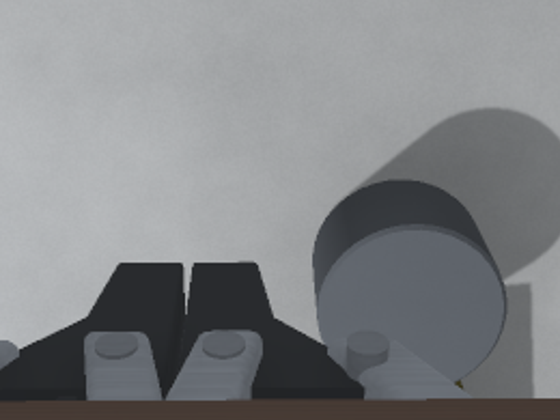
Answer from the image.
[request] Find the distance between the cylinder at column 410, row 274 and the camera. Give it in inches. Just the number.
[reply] 8.7
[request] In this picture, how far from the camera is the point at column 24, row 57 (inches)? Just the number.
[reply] 9.2
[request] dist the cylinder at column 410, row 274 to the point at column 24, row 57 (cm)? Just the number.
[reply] 10.4
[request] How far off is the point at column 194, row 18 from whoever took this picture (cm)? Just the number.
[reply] 23.0
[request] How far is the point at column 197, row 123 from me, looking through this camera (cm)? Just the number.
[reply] 24.0
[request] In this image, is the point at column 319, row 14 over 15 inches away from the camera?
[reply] no
